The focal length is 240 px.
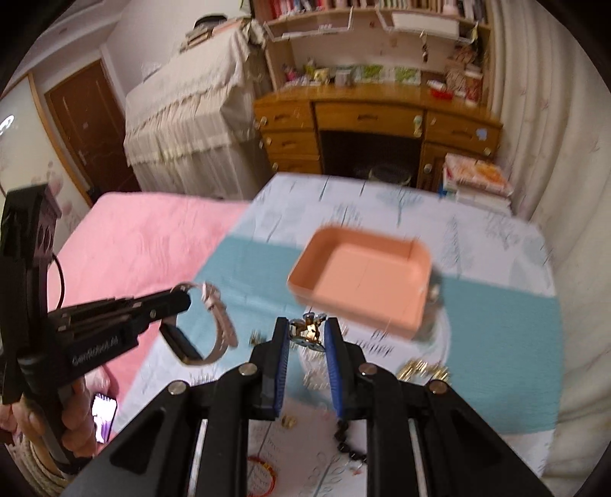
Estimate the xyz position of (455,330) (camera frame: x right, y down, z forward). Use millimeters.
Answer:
(203, 92, 263)

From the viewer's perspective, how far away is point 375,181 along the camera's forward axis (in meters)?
1.175

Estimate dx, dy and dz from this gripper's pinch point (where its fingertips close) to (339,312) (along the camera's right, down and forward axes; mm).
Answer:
(41, 26, 162)

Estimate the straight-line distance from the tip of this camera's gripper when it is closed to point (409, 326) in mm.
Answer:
161

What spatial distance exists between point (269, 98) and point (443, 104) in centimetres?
84.0

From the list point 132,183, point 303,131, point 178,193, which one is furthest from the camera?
point 132,183

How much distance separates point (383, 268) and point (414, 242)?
64 millimetres

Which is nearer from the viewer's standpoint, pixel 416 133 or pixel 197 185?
pixel 416 133

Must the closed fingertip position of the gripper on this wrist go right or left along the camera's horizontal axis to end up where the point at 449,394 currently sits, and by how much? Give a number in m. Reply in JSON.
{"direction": "right", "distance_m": 0.048}

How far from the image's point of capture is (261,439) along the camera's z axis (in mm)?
224

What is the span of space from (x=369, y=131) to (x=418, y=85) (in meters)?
0.552

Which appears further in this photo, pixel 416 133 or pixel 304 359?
pixel 416 133

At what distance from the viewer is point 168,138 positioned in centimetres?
123.9

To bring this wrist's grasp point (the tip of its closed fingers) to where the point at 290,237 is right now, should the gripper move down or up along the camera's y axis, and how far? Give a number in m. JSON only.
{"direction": "up", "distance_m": 0.084}

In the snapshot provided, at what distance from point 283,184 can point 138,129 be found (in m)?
1.862

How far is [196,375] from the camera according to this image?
28.6cm

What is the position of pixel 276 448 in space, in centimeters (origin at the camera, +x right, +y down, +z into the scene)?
(-3.6, 22.3, 21.5)

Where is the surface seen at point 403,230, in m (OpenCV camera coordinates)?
(0.172, -0.058, 0.385)

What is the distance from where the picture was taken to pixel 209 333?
12.92 inches

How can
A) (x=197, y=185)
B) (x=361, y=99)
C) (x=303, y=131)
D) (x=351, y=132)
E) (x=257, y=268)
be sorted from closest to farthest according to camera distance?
(x=257, y=268), (x=361, y=99), (x=351, y=132), (x=303, y=131), (x=197, y=185)

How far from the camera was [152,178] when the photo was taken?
1.639 metres

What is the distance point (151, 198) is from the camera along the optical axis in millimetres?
921

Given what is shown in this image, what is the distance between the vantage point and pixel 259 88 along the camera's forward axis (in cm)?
105.1

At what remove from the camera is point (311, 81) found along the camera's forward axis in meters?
1.078

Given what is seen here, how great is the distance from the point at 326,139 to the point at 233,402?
122.7 centimetres

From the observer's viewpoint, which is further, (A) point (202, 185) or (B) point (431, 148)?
(A) point (202, 185)

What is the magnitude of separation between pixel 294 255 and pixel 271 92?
1241mm
